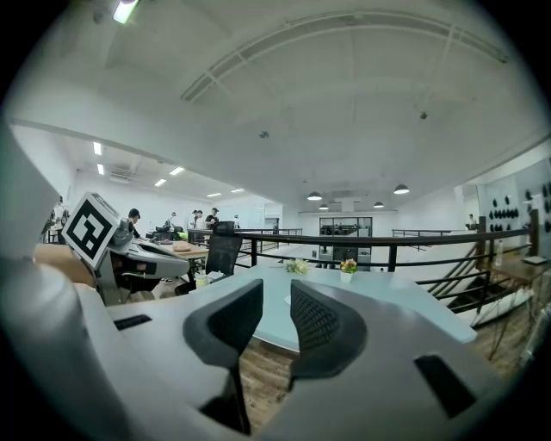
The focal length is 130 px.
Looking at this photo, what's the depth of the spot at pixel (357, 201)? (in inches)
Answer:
approximately 225.5 inches
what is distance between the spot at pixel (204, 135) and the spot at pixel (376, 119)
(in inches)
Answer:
approximately 148.8 inches
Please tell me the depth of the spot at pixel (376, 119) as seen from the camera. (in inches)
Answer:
approximately 81.7 inches
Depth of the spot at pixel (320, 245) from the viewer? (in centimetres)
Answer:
approximately 113.7 centimetres
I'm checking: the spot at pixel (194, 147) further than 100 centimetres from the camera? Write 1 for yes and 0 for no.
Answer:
1
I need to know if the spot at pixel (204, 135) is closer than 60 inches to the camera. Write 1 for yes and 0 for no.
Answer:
0
